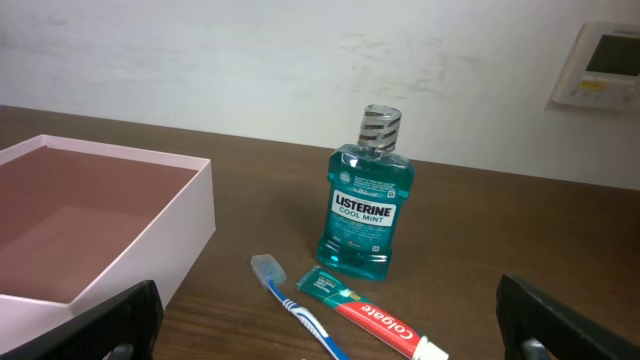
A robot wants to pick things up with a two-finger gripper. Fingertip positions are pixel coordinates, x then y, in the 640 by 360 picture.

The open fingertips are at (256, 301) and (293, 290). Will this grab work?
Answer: Yes

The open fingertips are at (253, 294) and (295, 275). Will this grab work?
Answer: Yes

